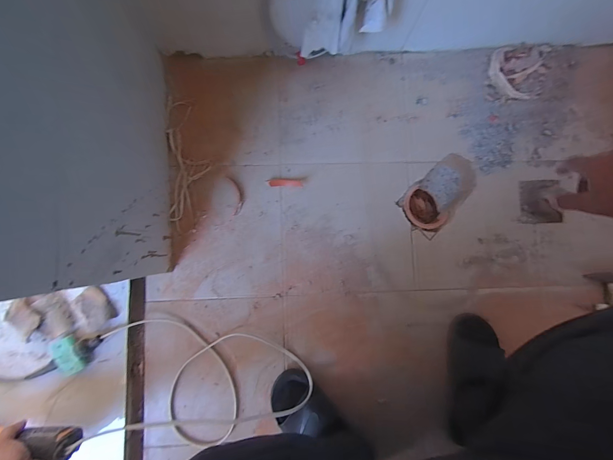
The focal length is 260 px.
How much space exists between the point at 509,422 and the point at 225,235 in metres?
0.580

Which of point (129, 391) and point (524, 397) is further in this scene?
point (129, 391)

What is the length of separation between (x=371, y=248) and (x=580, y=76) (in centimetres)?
70.7

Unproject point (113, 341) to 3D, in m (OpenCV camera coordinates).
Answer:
(-0.422, 0.243, 0.575)

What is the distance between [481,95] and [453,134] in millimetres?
129

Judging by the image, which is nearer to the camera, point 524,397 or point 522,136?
point 524,397

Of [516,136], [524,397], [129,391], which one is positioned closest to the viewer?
[524,397]

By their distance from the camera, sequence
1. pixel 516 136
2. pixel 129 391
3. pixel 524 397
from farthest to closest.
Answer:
pixel 516 136
pixel 129 391
pixel 524 397

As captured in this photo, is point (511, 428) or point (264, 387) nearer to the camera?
point (511, 428)

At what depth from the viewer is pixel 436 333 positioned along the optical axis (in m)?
0.598

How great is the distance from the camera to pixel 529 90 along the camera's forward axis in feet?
2.160

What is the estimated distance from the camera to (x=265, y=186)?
605 millimetres

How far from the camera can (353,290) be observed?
0.599m

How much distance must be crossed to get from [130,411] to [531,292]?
95.0 cm

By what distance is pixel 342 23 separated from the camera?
47.7cm

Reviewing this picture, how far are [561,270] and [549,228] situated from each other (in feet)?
0.354

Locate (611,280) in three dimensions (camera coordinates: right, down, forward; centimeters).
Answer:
(73.2, 12.0, 63.3)

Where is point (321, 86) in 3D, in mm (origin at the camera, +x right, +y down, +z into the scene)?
(36, -350, 642)

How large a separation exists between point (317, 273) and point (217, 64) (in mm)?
546

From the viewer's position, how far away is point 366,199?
0.620m

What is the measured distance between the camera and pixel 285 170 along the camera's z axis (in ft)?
2.028

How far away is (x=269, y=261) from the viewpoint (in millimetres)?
599

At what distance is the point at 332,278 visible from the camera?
60.0 cm
